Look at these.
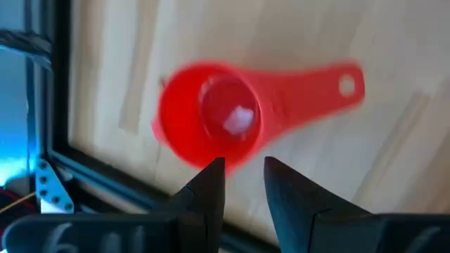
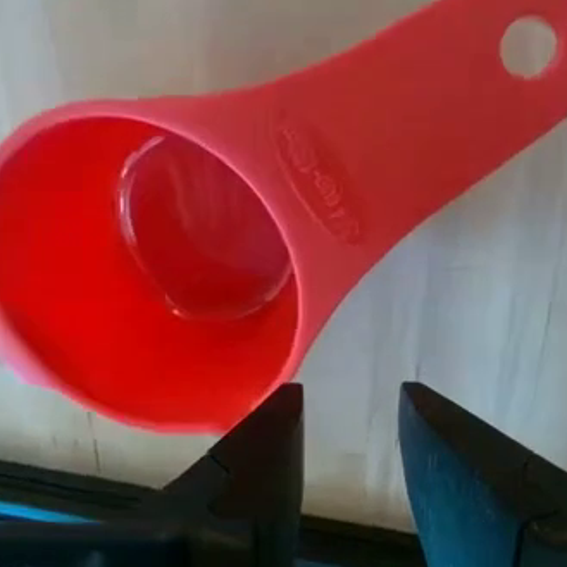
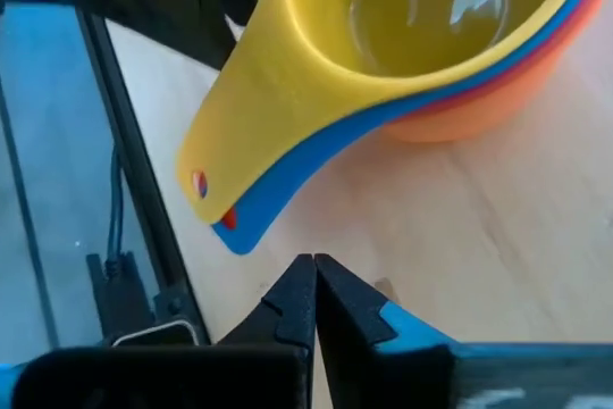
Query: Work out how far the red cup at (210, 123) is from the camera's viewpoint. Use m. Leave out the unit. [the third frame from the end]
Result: 0.208
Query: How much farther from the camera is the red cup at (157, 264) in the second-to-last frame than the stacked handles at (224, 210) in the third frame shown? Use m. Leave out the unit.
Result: 0.045
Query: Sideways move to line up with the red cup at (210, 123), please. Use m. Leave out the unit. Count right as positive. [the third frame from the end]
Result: -0.025
